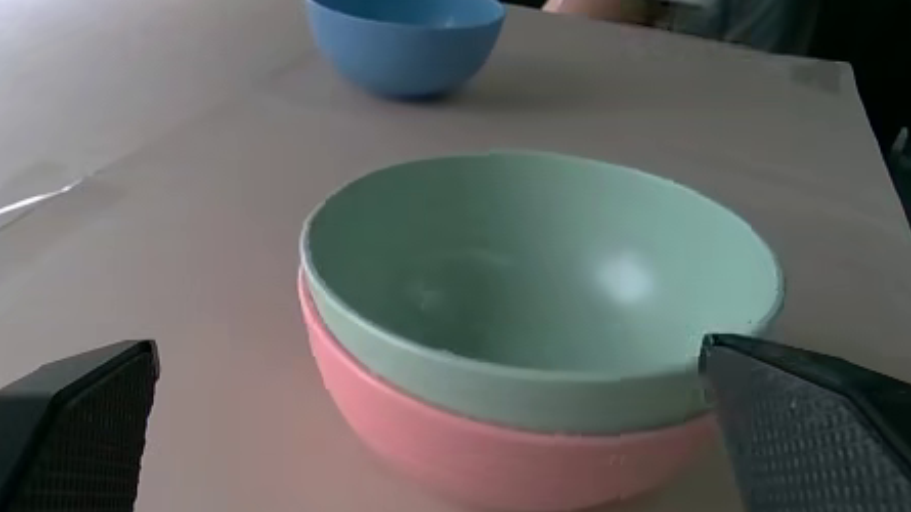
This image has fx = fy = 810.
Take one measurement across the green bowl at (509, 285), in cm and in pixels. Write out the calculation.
Actual span ≈ 13.2 cm
Opposite edges: (302, 246), (762, 333)
Span in pixels = √((762 - 302)² + (333 - 246)²) = 468 px
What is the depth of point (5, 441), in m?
0.07
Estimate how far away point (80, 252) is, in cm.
34.7
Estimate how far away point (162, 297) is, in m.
0.32
